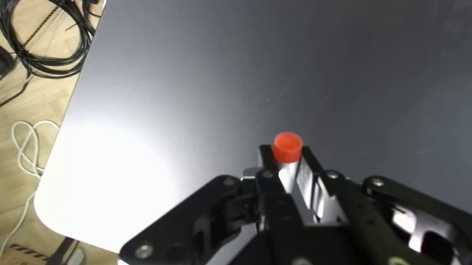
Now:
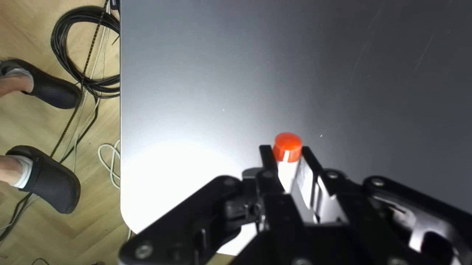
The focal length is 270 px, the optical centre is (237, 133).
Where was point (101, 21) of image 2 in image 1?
[61, 5]
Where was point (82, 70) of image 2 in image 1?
[22, 42]
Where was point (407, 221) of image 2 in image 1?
moved
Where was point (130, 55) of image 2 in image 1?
[87, 79]
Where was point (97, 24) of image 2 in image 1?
[56, 5]
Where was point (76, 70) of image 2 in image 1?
[15, 39]
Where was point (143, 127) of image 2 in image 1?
[80, 135]
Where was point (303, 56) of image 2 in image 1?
[218, 119]
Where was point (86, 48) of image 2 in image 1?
[35, 22]
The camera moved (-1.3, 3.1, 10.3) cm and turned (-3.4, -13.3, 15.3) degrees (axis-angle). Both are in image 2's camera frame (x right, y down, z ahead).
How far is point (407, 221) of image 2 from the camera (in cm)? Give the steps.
Same point in image 1: it moved, so can't triangulate
Estimated depth ≈ 10.9 cm
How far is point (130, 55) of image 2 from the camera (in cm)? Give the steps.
Same point in image 1: (87, 79)
Lens distortion: small
Corrected for the turn = (87, 79) rotated by (3.4, 13.3, -15.3) degrees = (149, 99)
Disparity in y = 99 - 55 = 44 px
Pixels from centre = 99 - 133 = -34 px
Depth = (focal length · move down - pixels from centre · move ahead) / disparity = (270 · 3.1 - (-34) · 10.3) / 44 = (837 - (-350.2)) / 44 = 1187.2 / 44 = 27.0 cm
